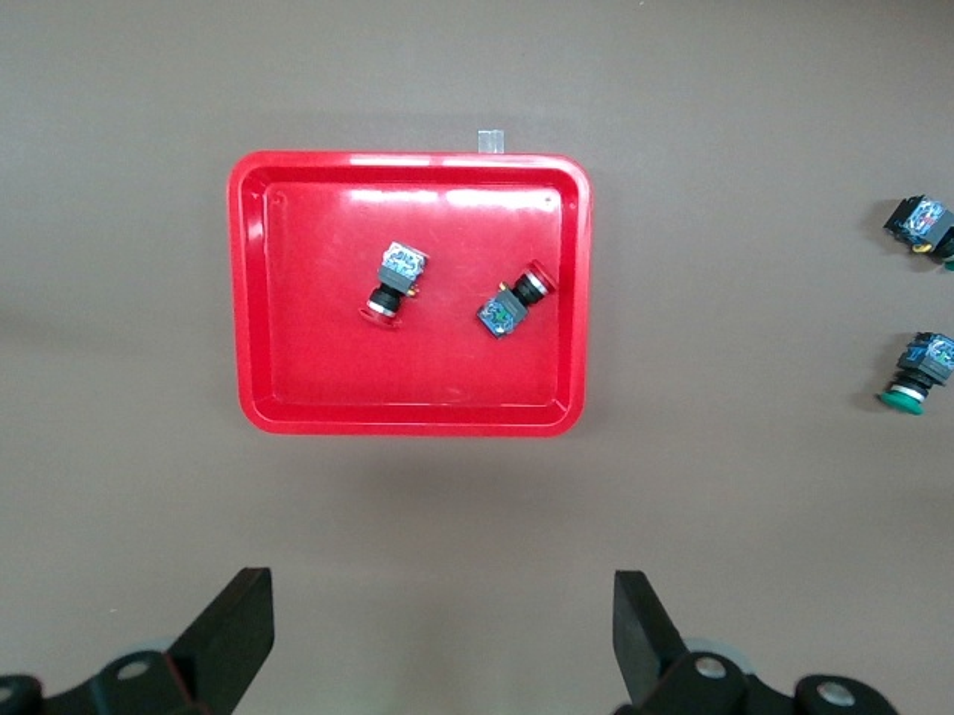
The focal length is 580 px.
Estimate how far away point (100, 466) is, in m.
0.595
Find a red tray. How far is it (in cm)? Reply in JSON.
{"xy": [316, 216], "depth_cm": 55.1}
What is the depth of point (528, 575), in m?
0.618
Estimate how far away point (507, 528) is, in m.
0.608
